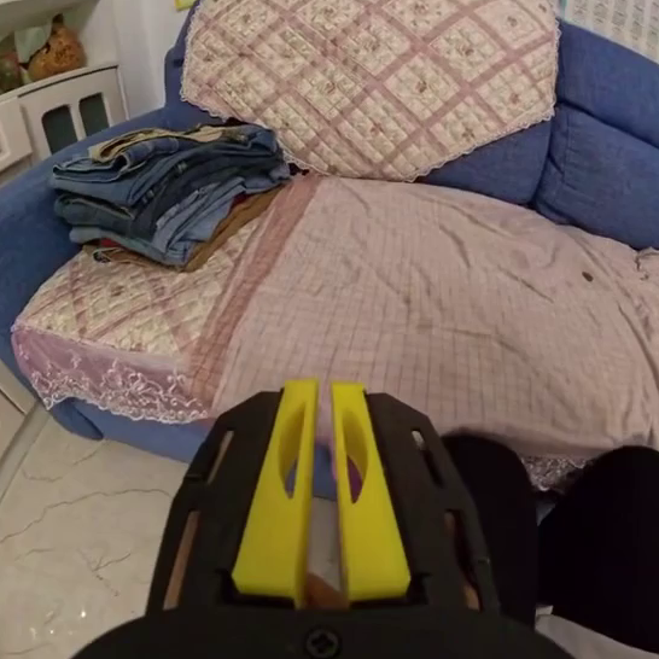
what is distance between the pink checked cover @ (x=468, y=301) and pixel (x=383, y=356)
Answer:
22.9 cm.
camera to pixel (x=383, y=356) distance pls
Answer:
52.0 cm.
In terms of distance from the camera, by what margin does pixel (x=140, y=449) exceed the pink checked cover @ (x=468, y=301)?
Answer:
47.2 cm.
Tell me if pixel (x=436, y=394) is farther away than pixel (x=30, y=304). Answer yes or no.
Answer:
No.
